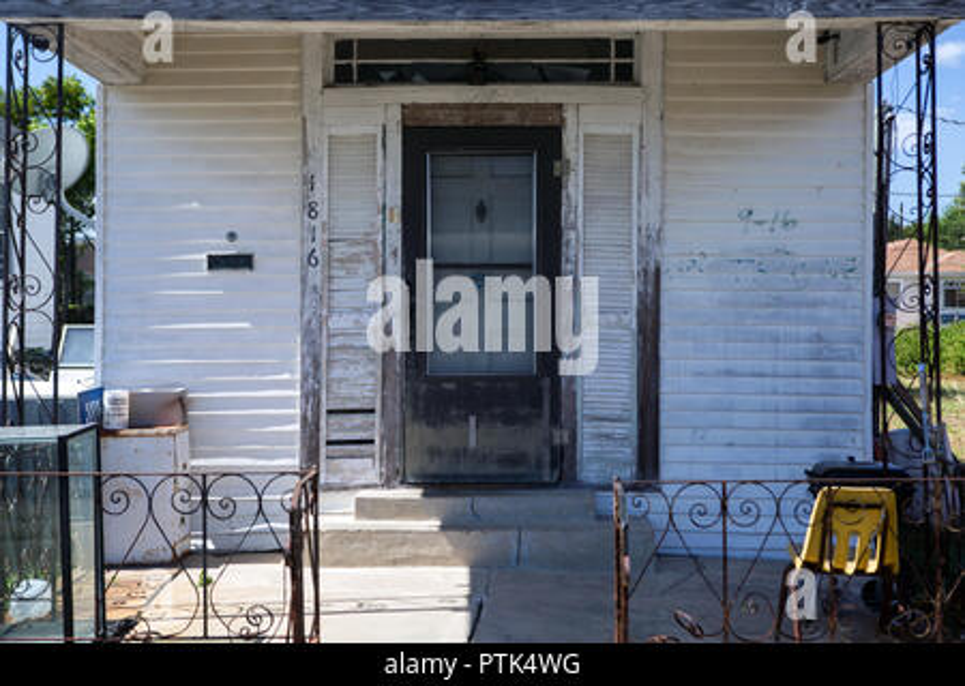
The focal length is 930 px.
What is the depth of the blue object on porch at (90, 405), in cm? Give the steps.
Endpoints: (95, 386), (95, 424)
Actual span ≈ 25.3 cm
Span in pixels = 424 - 386 = 38 px
Distance = focal length * actual span / span in pixels = 930 * 25.3 / 38 = 619.2 cm
